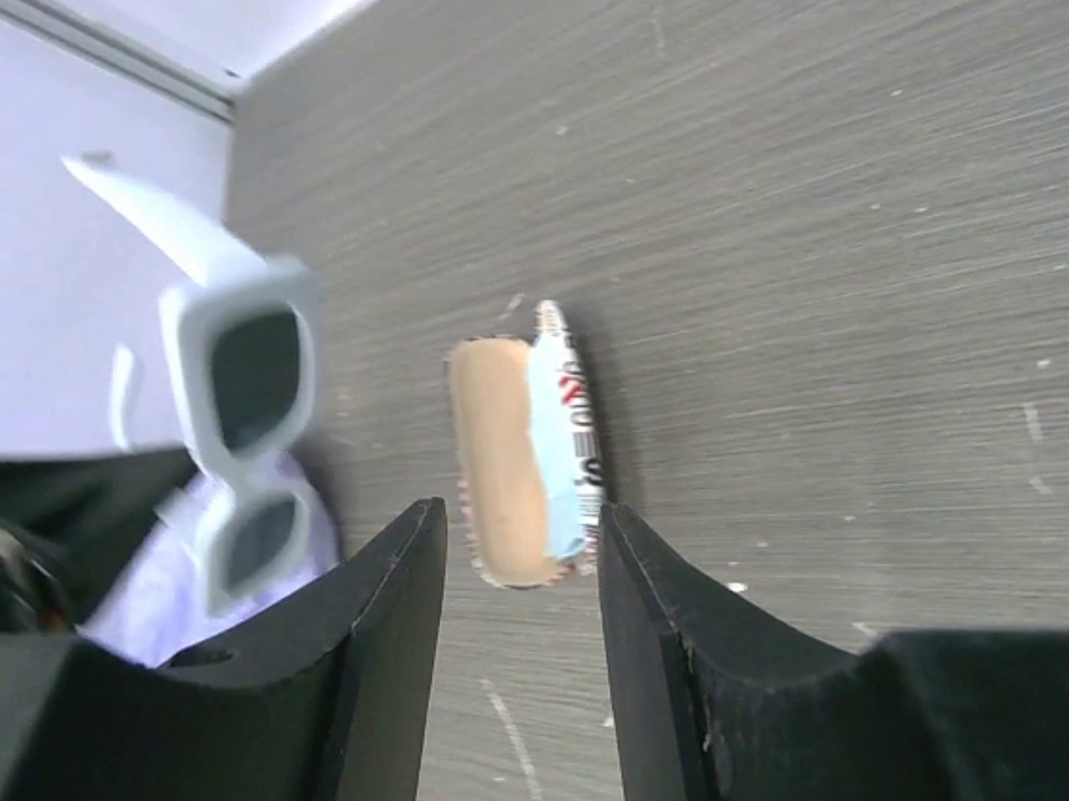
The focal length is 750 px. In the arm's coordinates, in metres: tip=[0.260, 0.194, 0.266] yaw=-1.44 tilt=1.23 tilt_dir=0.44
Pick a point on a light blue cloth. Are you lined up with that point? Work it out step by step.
Light blue cloth: at (551, 436)
Where the gripper would land if lowered vertically: (892, 573)
Offset right in the image ≈ -0.178 m
Offset up in the image ≈ 0.087 m
Image right, in the arm's axes = (cos(yaw), sin(yaw)) = (cos(-1.44), sin(-1.44)) = (0.130, -0.991)
Image up, in the arm's axes = (-sin(yaw), cos(yaw)) = (0.991, 0.130)
Move = offset right × image right + offset up × image up = -0.178 × (0.130, -0.991) + 0.087 × (0.991, 0.130) = (0.063, 0.188) m
Target = tip + move = (0.260, 0.194) + (0.063, 0.188) = (0.323, 0.382) m
Distance to move = √(0.063² + 0.188²) = 0.198 m
Lined up (within 0.02 m)? 0.198 ≥ 0.02, so no
